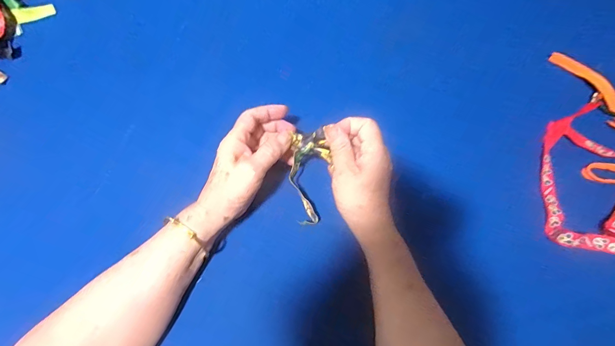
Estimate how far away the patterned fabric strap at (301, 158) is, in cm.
37.5
